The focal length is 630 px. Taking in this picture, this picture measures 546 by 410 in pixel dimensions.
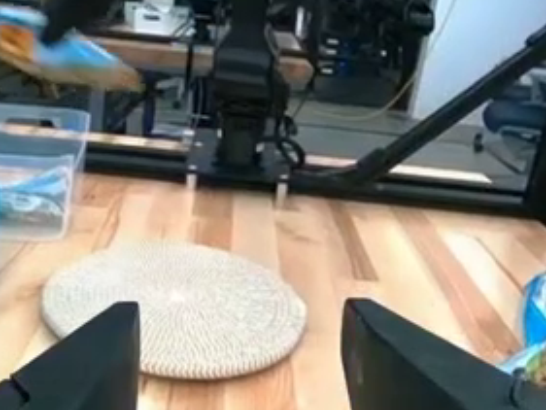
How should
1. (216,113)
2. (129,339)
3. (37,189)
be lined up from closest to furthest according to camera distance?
(129,339) → (37,189) → (216,113)

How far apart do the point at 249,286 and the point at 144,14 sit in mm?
2183

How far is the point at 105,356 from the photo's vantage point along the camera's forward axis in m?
0.079

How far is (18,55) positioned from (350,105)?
3904 mm

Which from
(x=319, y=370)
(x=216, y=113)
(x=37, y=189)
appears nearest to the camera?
(x=319, y=370)

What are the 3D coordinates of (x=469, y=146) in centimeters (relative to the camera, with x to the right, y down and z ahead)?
(114.1, -34.3, 392.1)

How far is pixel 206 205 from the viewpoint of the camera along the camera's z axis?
0.693 m

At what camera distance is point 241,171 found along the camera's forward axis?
75.7cm

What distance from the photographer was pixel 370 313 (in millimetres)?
100

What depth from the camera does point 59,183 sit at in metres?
0.590

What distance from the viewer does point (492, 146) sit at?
12.559 ft

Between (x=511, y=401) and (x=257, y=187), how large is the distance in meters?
0.689

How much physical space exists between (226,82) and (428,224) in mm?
277

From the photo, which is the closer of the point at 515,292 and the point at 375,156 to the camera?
the point at 515,292

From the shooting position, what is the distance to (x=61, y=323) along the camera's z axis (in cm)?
41.8

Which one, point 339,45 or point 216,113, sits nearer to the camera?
point 216,113

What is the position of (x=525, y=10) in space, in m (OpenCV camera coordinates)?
(1.431, -1.116, 3.858)

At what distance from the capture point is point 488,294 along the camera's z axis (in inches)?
22.85

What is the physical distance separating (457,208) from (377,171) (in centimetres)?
10.5

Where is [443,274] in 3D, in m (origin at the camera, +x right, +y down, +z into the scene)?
(0.154, 0.065, 0.603)

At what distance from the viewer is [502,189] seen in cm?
82.1

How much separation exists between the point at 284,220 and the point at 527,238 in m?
0.274

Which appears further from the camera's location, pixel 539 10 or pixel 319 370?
pixel 539 10
